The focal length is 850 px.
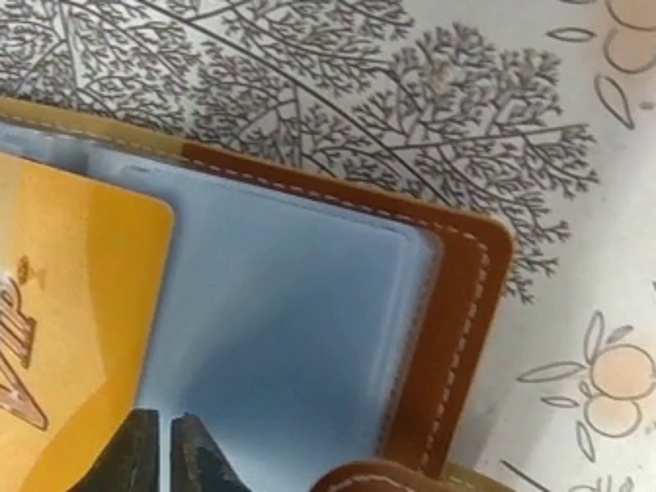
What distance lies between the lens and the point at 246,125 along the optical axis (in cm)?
15.5

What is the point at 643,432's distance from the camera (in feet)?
0.502

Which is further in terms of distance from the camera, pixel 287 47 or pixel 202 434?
pixel 287 47

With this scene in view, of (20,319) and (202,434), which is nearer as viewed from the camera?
(202,434)

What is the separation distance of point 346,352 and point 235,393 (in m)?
0.021

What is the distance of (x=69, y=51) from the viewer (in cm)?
15.7

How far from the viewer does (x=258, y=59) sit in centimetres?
15.3

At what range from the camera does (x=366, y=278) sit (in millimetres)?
143

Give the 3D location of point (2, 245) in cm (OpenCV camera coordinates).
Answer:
(-6.1, -0.1, 15.1)

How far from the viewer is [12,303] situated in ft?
0.502

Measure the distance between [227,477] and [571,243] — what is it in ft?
0.241

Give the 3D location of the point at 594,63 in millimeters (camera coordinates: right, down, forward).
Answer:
(41, -28, 146)

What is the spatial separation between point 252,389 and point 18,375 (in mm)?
47

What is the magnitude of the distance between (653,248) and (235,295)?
6.8cm

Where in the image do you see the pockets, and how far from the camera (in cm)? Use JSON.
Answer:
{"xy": [289, 301], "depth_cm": 14.5}

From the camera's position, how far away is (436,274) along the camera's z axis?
0.467ft

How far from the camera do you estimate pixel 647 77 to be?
14.6cm
